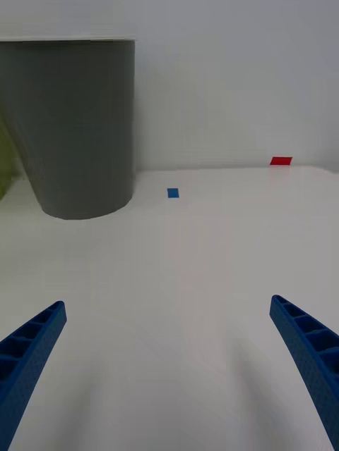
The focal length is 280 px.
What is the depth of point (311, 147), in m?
0.579
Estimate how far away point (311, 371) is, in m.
0.101
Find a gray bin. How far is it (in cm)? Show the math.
Position in the image: (74, 127)
Edge pixels: (67, 40), (67, 219)
Apparent size = 219 - 40 = 179 px
Physical size: about 23.1 cm
Depth = focal length * physical size / apparent size = 280 * 23.1 / 179 = 36.1 cm
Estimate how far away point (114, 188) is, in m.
0.414
